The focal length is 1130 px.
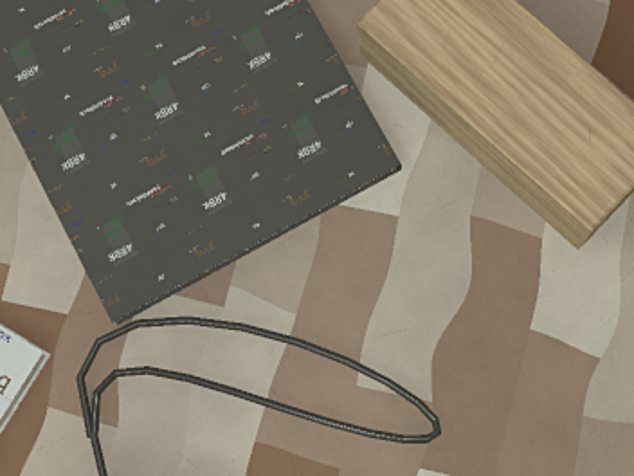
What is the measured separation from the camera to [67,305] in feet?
1.850

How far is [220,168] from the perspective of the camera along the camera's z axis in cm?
56.0

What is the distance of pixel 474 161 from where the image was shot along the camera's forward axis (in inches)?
22.07

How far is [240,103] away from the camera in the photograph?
56.6cm

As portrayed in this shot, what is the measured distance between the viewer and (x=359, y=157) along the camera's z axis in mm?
555

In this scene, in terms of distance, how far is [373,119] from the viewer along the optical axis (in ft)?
1.831

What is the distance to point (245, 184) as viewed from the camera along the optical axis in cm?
55.7

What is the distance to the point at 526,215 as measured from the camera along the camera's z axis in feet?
1.813
